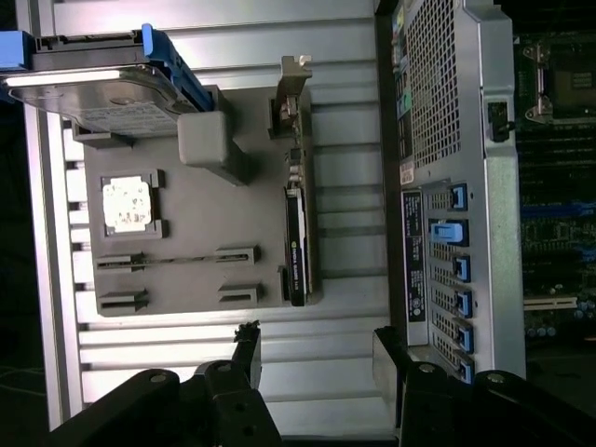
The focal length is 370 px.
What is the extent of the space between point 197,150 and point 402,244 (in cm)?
20.8

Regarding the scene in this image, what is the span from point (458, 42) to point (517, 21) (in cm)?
18.0

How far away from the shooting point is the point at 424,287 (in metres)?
0.333

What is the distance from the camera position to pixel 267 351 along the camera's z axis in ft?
1.178

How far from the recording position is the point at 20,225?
1.162 m

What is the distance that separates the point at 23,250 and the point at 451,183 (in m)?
1.364

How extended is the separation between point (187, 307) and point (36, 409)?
128.7cm

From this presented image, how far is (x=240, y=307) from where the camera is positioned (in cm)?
34.1

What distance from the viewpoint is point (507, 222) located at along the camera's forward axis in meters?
0.182

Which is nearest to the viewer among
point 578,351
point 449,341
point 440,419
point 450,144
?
point 440,419

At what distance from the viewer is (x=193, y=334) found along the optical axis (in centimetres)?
36.0

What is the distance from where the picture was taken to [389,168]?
1.093ft

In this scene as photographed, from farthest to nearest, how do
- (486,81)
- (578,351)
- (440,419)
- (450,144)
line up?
(578,351) > (450,144) > (486,81) > (440,419)

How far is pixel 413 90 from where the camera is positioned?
28.4 cm

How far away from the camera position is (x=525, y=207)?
0.329m

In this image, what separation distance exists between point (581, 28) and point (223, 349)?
0.440 metres

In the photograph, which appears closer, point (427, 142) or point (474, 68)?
point (474, 68)

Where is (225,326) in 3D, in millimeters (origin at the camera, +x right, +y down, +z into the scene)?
(-70, 96, 359)

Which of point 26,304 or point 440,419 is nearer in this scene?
point 440,419

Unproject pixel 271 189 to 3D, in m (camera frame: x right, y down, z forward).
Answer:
(-0.024, -0.036, 0.346)

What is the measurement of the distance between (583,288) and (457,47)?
0.874 ft

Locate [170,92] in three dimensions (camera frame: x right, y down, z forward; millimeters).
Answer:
(-80, -86, 232)
